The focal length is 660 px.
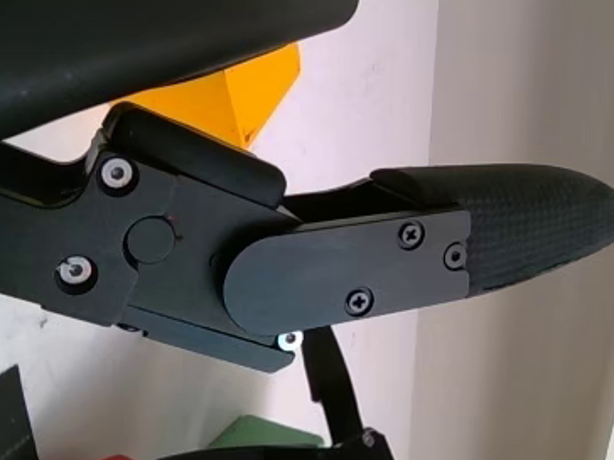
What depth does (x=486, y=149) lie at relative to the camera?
0.510 m

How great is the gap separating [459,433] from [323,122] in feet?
1.295

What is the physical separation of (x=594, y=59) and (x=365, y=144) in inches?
7.00

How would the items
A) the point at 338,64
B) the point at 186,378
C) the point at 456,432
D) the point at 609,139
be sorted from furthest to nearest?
the point at 456,432 > the point at 609,139 > the point at 338,64 > the point at 186,378

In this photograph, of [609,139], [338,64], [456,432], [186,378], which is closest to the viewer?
[186,378]

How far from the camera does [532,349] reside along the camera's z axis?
0.552 m

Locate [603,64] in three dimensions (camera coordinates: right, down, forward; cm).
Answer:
(20.2, -11.3, 44.3)

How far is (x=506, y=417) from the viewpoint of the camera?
59.5 centimetres

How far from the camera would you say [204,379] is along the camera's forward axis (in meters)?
0.278

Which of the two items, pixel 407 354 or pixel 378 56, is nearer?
pixel 378 56

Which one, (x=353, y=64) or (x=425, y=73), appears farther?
(x=425, y=73)

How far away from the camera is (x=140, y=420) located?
24.2cm

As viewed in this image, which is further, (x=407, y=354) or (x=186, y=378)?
(x=407, y=354)

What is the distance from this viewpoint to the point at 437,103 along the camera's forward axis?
20.15 inches

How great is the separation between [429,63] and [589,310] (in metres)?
0.225

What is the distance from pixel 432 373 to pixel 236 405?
1.098 feet

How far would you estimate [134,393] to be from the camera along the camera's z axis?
0.235 m

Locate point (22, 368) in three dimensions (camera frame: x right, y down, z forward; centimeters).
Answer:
(-7.8, 3.8, 18.6)

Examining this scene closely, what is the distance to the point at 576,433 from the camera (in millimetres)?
571

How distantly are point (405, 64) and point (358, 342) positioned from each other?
191 millimetres

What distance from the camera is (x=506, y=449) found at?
0.610m

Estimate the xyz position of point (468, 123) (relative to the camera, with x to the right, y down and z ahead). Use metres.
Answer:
(0.124, -0.082, 0.507)

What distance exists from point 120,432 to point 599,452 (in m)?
0.467
